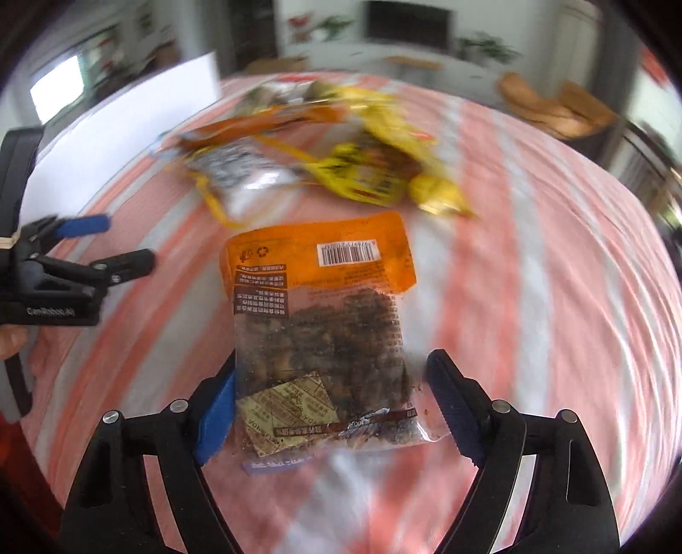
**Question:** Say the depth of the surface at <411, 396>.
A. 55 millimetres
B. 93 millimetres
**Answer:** B. 93 millimetres

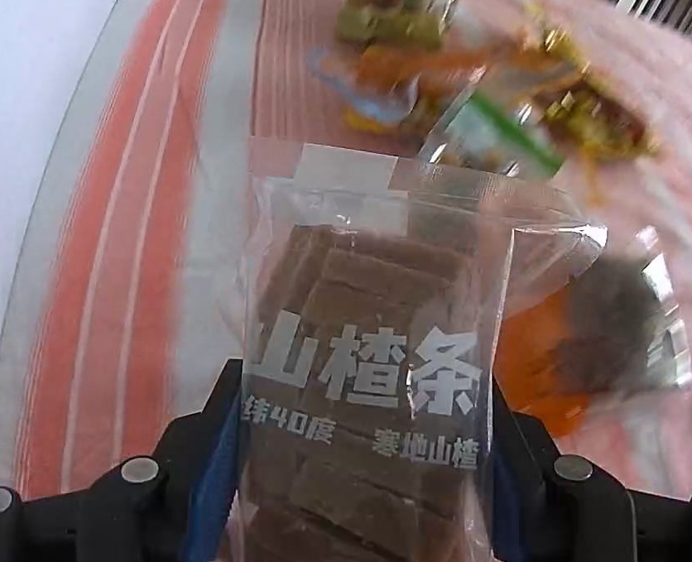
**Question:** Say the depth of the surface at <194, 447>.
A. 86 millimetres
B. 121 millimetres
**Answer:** A. 86 millimetres

